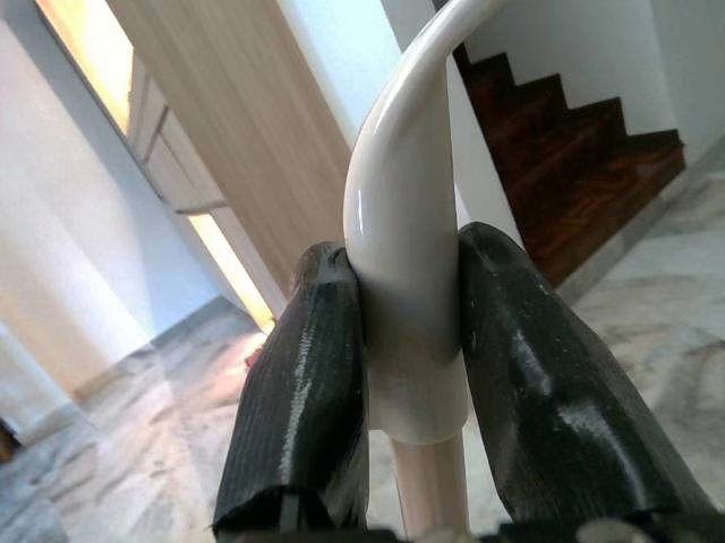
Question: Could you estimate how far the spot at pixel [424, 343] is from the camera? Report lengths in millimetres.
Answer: ~86mm

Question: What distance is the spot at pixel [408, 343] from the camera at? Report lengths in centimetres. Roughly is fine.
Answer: ~9cm

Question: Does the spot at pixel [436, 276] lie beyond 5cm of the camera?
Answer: Yes

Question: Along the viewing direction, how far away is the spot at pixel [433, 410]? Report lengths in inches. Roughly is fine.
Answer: ~4in

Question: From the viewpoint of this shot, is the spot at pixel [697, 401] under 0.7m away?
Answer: No

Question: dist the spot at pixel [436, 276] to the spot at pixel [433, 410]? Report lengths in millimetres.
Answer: ~32mm

